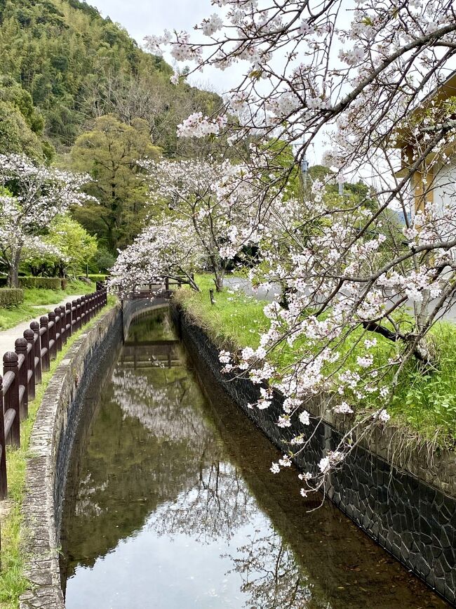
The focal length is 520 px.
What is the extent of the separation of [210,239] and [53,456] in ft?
42.6

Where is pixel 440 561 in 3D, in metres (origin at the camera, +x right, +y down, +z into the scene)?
(1.57, 1.90, 3.85)

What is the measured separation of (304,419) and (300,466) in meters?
2.80

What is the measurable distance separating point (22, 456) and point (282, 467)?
352 centimetres

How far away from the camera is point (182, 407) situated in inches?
407

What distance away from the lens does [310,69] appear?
259 cm

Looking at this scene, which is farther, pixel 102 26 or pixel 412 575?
pixel 102 26

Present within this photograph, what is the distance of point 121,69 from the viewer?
5544cm

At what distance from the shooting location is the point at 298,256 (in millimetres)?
4461

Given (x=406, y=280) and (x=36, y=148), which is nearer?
(x=406, y=280)

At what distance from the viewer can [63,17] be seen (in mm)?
64875

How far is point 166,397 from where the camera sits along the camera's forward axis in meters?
11.1

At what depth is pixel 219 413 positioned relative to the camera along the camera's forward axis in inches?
383

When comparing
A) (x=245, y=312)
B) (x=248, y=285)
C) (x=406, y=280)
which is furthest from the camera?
(x=248, y=285)

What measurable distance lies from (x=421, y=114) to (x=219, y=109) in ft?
10.0

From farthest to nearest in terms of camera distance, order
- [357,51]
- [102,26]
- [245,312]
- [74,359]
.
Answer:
[102,26], [245,312], [74,359], [357,51]

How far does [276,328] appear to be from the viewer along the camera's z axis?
4.70m

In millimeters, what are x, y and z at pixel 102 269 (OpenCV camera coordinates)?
(-8461, -2370, 35031)

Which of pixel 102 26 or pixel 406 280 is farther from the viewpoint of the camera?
pixel 102 26

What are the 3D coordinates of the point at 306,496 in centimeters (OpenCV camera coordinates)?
(89, 220, 592)

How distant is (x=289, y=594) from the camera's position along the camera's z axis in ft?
14.4

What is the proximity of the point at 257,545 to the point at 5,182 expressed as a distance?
2039 cm

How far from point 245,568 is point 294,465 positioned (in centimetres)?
206
